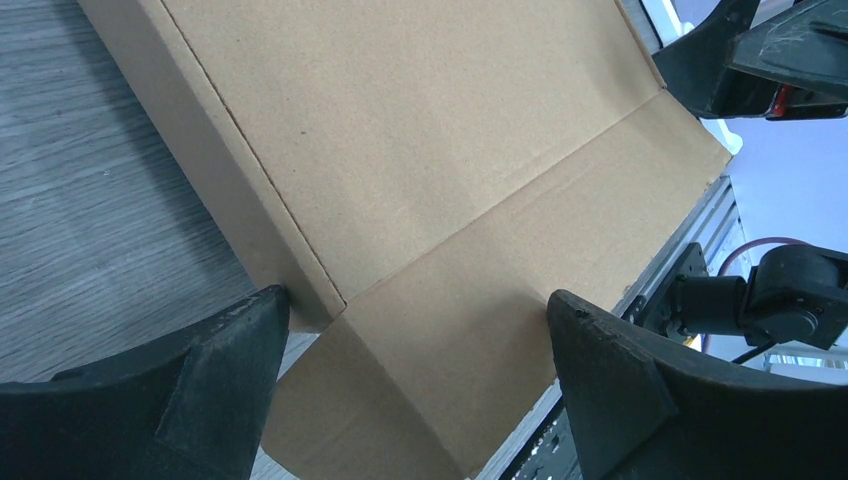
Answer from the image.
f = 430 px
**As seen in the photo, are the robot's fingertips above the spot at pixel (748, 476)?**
Yes.

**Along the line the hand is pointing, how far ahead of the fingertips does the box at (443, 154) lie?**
About 4.2 centimeters, forward only.

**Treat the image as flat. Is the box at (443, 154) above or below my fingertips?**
In the image, the box at (443, 154) is above the fingertips.

